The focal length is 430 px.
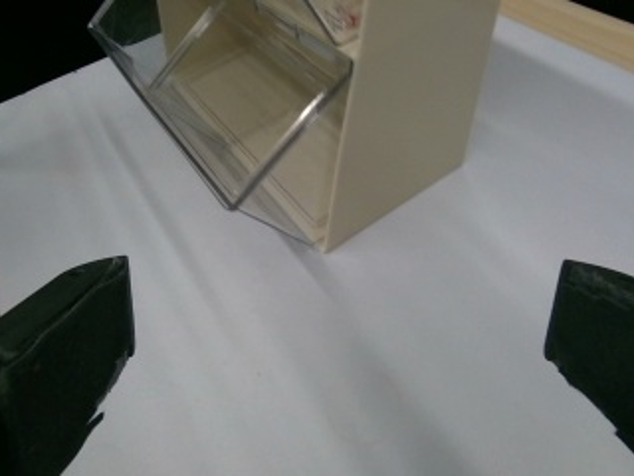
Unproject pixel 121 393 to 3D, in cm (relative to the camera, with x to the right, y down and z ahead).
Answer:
(-11.4, 9.1, 24.4)

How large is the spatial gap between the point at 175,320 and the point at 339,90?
17.0 centimetres

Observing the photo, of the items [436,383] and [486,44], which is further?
[486,44]

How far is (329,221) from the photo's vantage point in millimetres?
266

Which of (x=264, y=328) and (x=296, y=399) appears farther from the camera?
(x=264, y=328)

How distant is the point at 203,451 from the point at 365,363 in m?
0.10

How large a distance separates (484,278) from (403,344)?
66mm

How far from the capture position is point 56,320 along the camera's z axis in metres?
0.06

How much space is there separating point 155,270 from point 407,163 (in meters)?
0.18

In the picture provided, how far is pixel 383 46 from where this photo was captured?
0.660ft

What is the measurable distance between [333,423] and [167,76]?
24.2cm

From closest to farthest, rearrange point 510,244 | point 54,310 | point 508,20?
point 54,310, point 510,244, point 508,20

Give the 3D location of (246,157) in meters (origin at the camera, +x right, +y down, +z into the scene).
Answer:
(-0.056, -0.064, 0.341)

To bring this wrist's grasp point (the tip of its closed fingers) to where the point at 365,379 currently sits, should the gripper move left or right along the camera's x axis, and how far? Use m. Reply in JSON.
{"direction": "right", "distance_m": 0.023}

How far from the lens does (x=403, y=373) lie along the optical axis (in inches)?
9.27

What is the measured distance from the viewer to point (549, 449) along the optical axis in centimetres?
20.8

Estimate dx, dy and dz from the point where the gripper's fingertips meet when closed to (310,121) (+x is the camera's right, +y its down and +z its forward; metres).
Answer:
(-0.006, -0.065, 0.095)

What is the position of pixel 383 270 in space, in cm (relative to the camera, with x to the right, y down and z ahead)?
(4.1, 2.1, 27.4)

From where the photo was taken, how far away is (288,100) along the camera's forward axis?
37.7 centimetres

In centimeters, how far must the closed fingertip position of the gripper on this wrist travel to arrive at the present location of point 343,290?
15.8

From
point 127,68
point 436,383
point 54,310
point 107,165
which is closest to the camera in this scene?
point 54,310

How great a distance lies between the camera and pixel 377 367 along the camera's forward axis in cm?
23.9

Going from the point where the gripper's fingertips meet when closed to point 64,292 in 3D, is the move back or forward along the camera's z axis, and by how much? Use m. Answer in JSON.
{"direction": "back", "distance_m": 0.049}

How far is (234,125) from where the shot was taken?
1.201ft

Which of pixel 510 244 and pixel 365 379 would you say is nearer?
pixel 365 379

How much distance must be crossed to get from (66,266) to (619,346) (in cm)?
32.5

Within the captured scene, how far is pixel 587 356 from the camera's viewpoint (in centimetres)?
8.1
